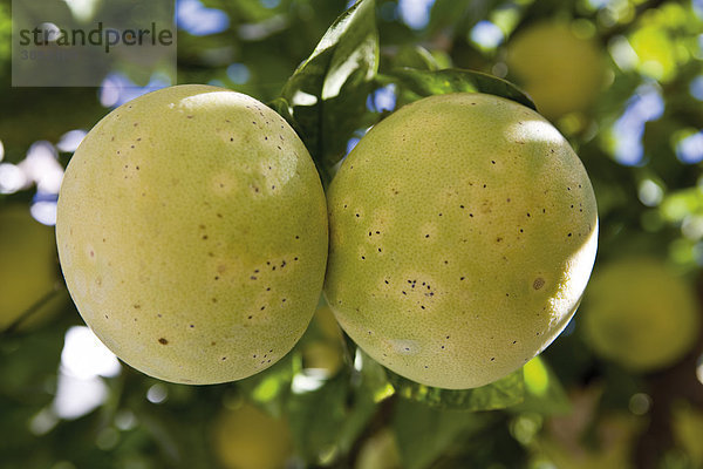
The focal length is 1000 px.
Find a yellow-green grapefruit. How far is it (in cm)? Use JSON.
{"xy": [195, 235], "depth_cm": 40.2}
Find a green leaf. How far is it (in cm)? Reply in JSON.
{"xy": [457, 83], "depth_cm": 48.8}
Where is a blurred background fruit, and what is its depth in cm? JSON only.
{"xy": [640, 314], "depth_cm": 75.7}
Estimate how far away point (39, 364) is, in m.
0.721
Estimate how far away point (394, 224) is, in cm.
42.7
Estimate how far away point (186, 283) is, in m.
0.404
